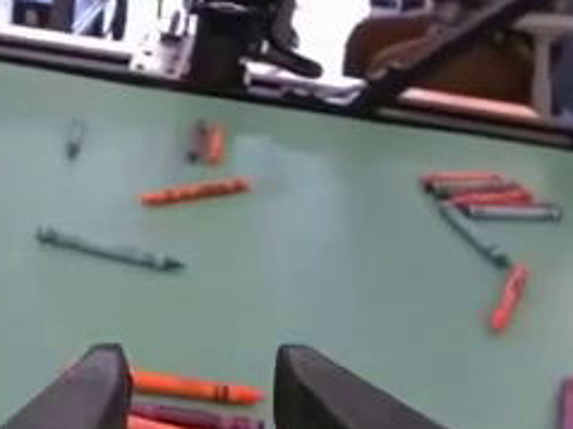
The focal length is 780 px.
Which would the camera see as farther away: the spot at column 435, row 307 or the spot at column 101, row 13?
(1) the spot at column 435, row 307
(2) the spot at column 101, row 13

2

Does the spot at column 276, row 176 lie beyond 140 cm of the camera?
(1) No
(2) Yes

1

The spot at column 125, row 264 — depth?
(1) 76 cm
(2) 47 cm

2

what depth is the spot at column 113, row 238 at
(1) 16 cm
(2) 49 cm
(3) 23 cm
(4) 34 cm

2

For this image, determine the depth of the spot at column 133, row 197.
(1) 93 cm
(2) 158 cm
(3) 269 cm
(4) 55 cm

4

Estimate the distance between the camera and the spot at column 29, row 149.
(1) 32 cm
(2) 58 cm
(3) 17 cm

2

